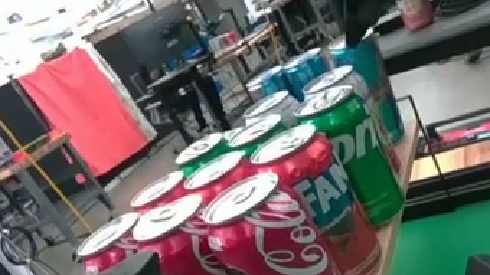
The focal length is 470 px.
If a laser pointer's dot moved from the red Coca-Cola can seen at column 270, row 245 to the silver lid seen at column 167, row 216 on a screen displaying this picture, would it travel left or right? Answer in JSON.
=> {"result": "left"}
Suppose another picture is butted against this photo's left edge. Is the silver lid nearer that shared border than the opposite edge? Answer in JSON.
=> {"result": "yes"}
Is the pixel column number of the green can seen at column 333, row 110 higher than that of the image's centre column? Answer in JSON.
=> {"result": "yes"}
Would the green can seen at column 333, row 110 have to move rightward in the picture to reach its centre? Answer in JSON.
=> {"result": "no"}
